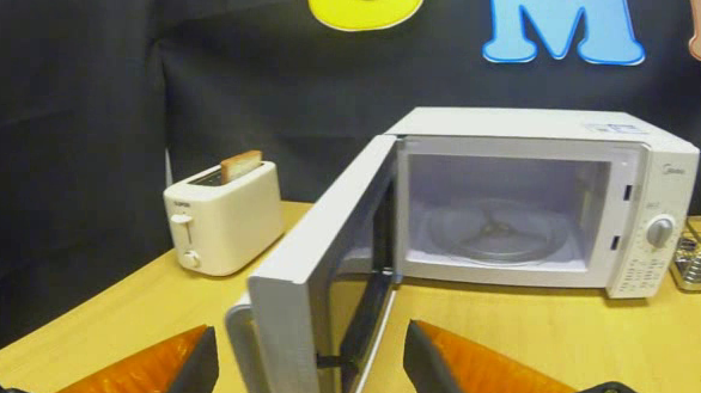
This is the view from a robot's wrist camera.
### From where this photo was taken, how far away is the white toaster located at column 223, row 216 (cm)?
The camera is 54.8 cm from the white toaster located at column 223, row 216.

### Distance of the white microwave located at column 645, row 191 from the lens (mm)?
That's 357 mm.

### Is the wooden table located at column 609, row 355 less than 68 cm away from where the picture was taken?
yes

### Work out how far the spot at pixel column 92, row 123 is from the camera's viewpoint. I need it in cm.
The spot at pixel column 92, row 123 sits about 76.2 cm away.

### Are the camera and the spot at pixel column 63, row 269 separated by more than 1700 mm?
no

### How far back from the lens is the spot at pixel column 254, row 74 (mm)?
The camera is 890 mm from the spot at pixel column 254, row 74.

